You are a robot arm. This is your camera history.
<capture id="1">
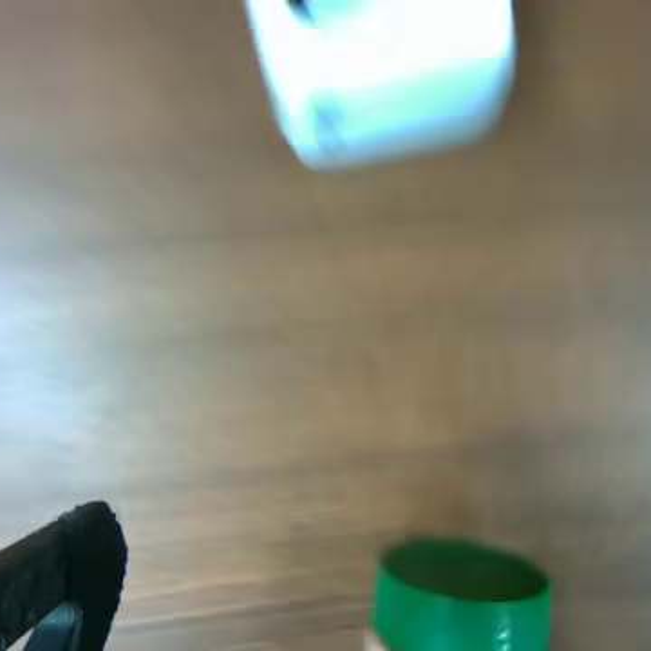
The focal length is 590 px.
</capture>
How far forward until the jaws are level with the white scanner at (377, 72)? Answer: Approx. 14.8 cm.
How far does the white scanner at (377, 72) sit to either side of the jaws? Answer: Close to 1.0 cm to the left.
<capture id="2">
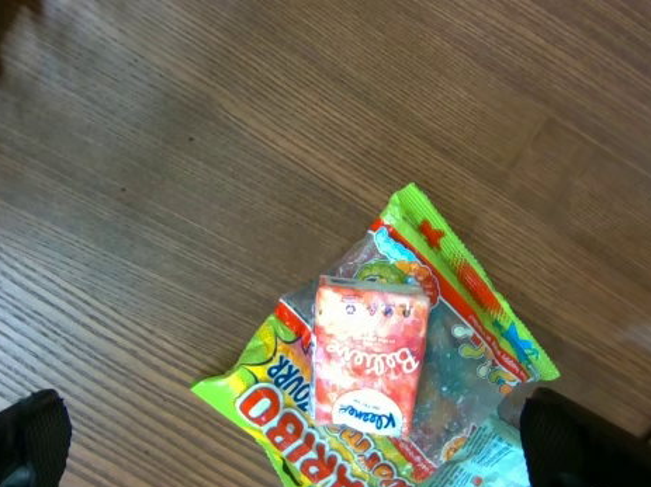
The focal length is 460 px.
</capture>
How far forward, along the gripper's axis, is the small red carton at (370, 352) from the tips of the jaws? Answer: 10.1 cm along the approach axis.
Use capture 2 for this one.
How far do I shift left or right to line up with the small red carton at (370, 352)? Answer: Looks like 3.5 cm to the right.
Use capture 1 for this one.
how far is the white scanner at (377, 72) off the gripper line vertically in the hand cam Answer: Move 6.2 cm up.
